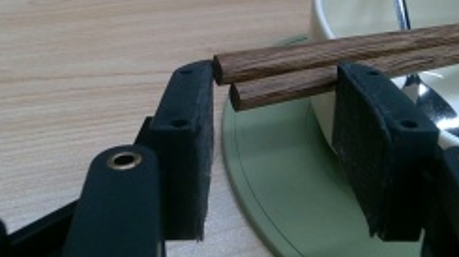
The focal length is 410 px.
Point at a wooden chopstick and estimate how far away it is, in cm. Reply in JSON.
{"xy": [308, 81], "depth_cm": 10.4}
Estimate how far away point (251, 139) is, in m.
0.177
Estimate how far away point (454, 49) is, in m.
0.127
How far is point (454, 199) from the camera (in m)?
0.063
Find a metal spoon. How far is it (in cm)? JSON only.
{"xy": [426, 96], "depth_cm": 17.2}
